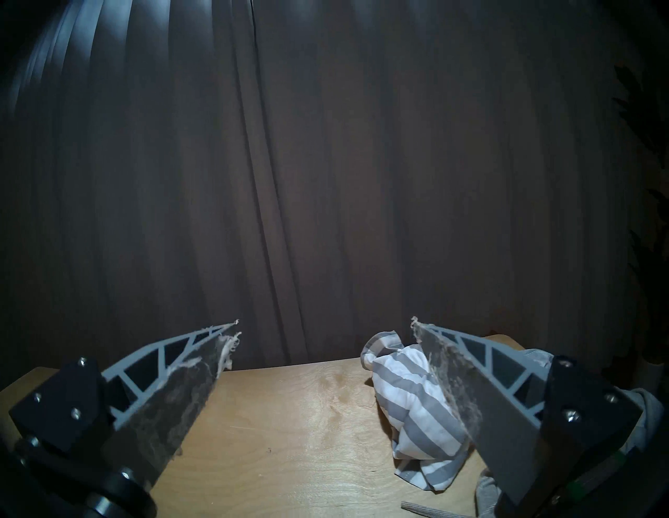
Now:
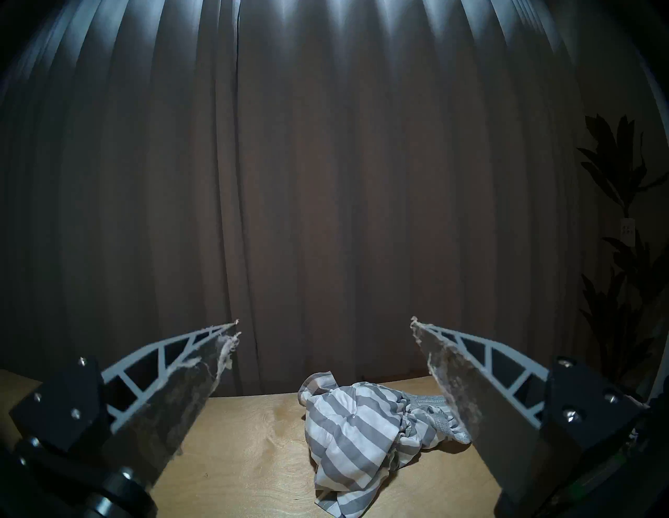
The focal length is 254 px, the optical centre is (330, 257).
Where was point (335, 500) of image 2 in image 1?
[418, 470]
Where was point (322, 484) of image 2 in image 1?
[404, 452]
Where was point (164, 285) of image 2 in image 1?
[207, 265]
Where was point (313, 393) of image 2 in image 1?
[377, 354]
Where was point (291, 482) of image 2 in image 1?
[365, 453]
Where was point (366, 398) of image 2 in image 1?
hidden
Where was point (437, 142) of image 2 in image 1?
[476, 93]
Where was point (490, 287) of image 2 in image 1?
[543, 246]
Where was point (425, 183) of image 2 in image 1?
[468, 137]
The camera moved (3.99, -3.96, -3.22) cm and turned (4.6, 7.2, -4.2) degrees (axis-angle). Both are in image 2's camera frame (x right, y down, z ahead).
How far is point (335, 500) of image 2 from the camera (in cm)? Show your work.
Same point in image 1: (418, 470)
Lens distortion: too large to triangulate
Depth ≈ 24.8 cm
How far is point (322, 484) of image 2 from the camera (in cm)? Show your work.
Same point in image 1: (404, 452)
Lens distortion: too large to triangulate
Depth ≈ 24.3 cm
